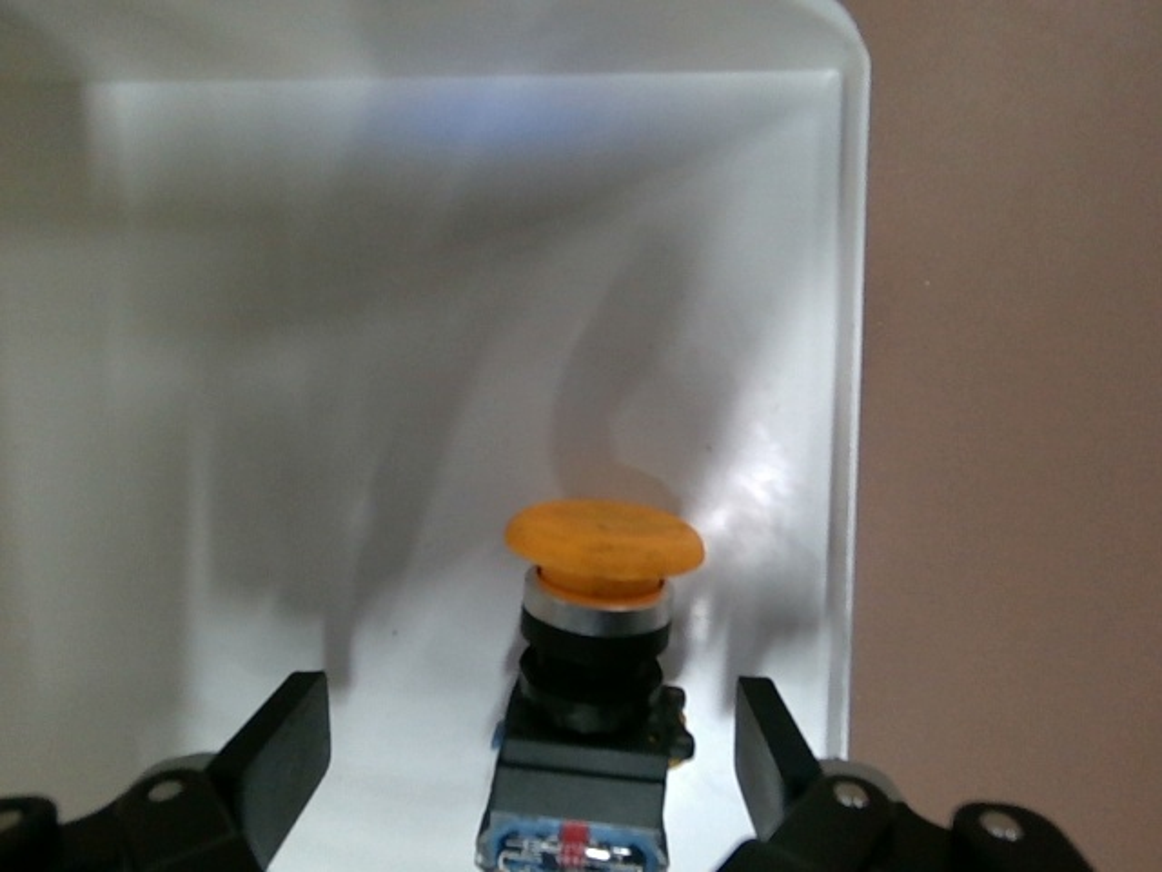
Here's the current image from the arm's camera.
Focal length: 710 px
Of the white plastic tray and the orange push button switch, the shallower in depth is the orange push button switch.
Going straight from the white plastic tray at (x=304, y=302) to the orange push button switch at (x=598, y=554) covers 0.088 m.
